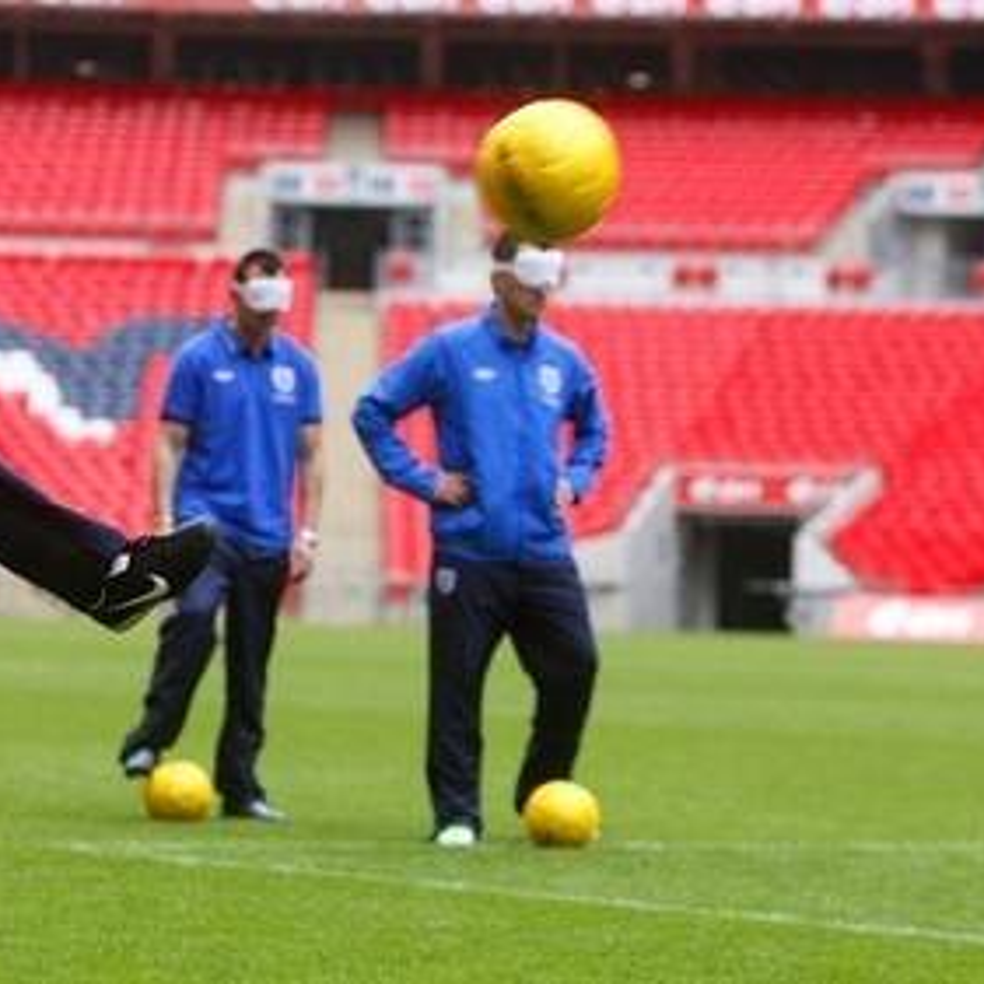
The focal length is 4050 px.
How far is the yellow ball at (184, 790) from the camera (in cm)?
1734.4
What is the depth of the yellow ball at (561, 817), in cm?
1597.7
